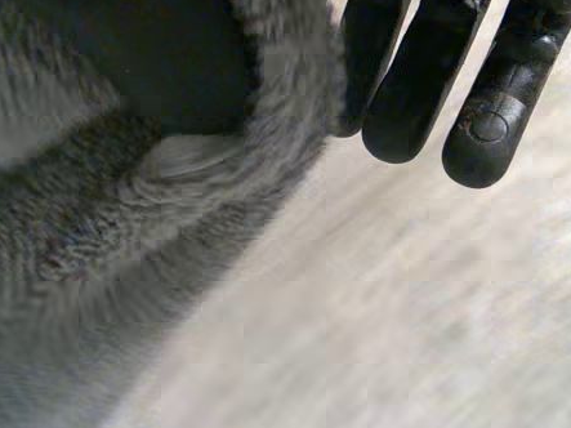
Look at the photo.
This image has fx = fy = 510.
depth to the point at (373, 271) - 61 cm
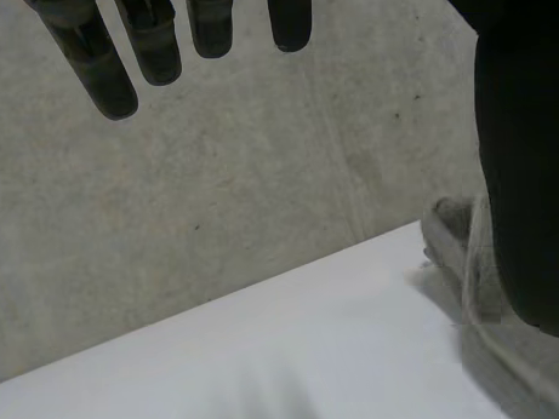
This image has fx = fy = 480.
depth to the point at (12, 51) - 57 cm
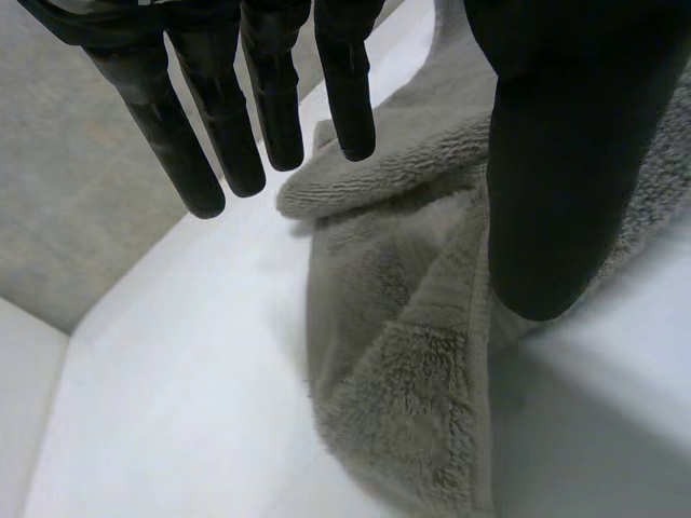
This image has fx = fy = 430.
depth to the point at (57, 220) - 58 cm
